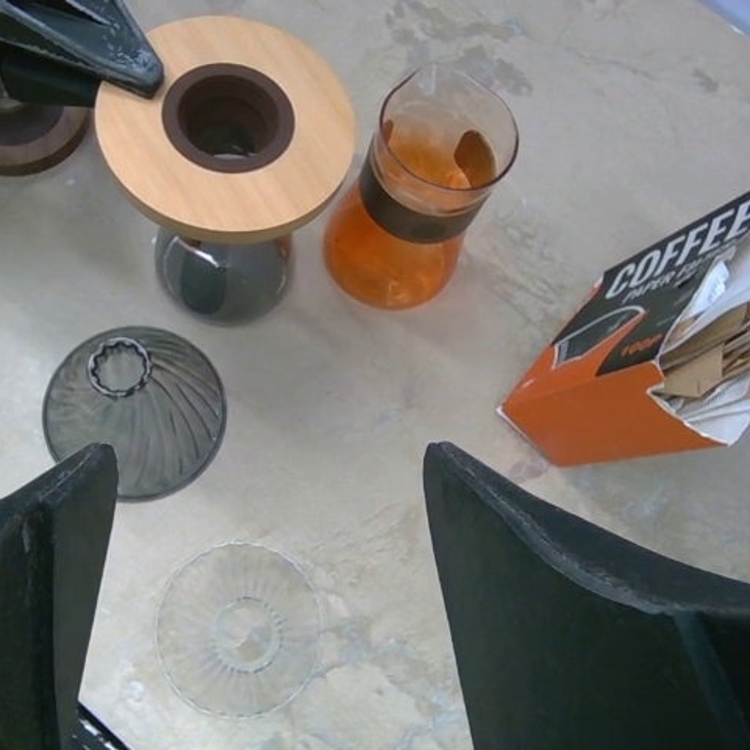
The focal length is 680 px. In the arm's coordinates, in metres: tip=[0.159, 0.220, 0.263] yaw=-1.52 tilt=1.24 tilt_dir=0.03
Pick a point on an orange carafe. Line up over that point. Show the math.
Orange carafe: pixel (441, 155)
Going straight down, the gripper lands at: (239, 560)
Offset right in the image ≈ 0.110 m
Offset up in the image ≈ 0.221 m
Image right, in the arm's axes = (cos(yaw), sin(yaw)) = (cos(-1.52), sin(-1.52)) = (0.051, -0.999)
Image up, in the arm's axes = (-sin(yaw), cos(yaw)) = (0.999, 0.051)
Move = offset right · image right + offset up · image up = 0.110 · (0.051, -0.999) + 0.221 · (0.999, 0.051) = (0.226, -0.099) m
Goal = tip + move = (0.159, 0.220) + (0.226, -0.099) = (0.385, 0.121) m
Distance to move = √(0.226² + (-0.099)²) = 0.247 m
Already lined up (within 0.02 m)? 0.247 ≥ 0.02, so no
